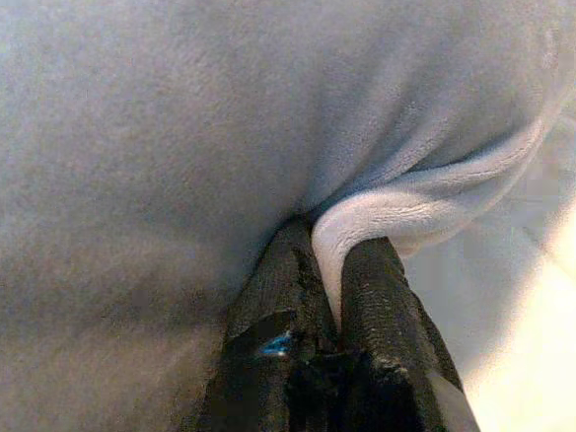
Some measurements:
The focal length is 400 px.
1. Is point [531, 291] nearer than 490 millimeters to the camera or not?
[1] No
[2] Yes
[2] Yes
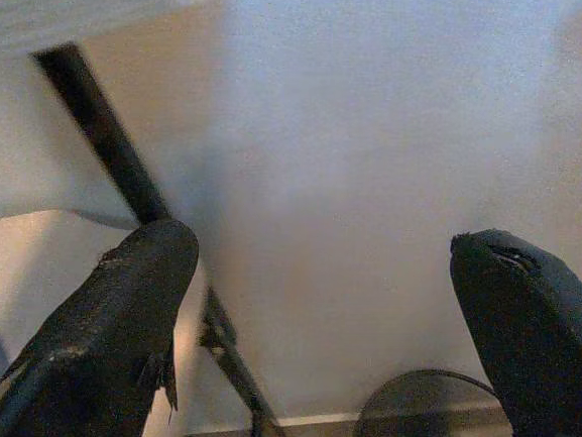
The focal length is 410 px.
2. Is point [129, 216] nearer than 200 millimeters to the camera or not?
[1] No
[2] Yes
[1] No
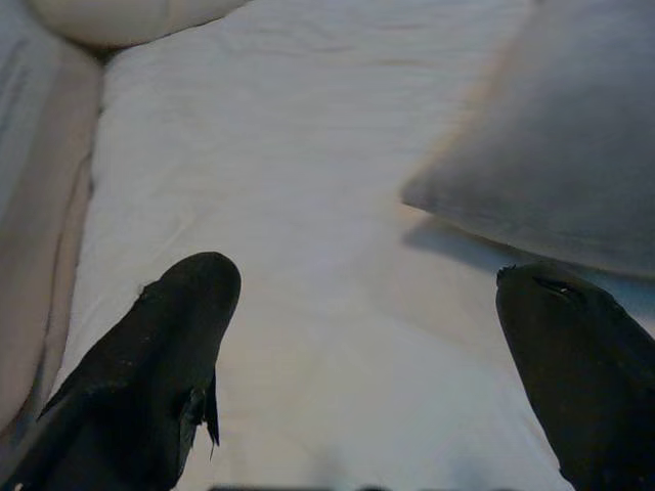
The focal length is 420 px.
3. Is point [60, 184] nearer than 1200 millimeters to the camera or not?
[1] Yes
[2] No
[1] Yes
